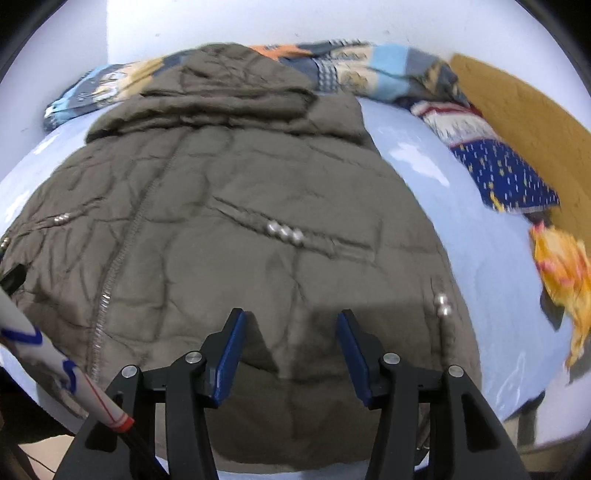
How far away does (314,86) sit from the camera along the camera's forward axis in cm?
54.7

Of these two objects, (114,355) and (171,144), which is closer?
(114,355)

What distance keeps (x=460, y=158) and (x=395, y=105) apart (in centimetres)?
34.1

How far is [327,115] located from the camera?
11.38 inches

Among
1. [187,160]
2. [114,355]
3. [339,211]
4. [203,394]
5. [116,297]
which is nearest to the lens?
[203,394]

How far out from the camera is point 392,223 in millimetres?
190

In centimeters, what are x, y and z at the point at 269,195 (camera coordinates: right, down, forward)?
(-2.0, -5.4, 20.4)

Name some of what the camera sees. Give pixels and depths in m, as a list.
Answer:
- puffy brown quilted coat (229, 236): 0.173 m
- round silver beads (443, 304): 0.145 m

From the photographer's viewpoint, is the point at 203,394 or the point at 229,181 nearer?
the point at 203,394

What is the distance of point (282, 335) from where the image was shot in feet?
0.437

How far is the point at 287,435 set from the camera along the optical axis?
99mm

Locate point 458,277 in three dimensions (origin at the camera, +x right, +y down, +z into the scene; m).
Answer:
(0.197, 0.027, 0.214)

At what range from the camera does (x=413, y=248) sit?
0.582 ft

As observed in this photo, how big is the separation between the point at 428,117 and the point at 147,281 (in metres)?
0.845

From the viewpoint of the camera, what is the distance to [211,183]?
0.702ft

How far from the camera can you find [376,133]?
412 millimetres

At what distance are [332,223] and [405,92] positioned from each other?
729mm

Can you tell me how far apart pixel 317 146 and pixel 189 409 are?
291 millimetres
